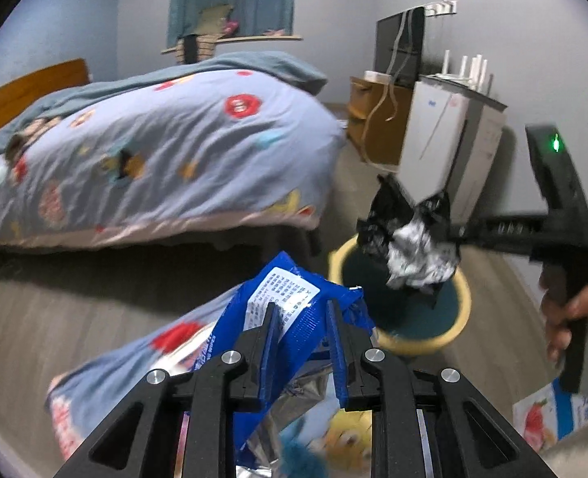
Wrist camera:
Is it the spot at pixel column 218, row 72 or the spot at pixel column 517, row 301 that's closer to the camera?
Going with the spot at pixel column 218, row 72.

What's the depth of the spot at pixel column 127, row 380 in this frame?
It's roughly 0.259 metres from the lens.

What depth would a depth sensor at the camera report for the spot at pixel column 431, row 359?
I'd say 0.526 metres.

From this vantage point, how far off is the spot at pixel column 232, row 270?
Estimated at 0.745 metres.

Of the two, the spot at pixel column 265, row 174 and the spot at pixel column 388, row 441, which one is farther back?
Looks like the spot at pixel column 265, row 174.

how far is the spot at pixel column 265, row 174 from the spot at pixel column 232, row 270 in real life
Just about 0.418 metres.

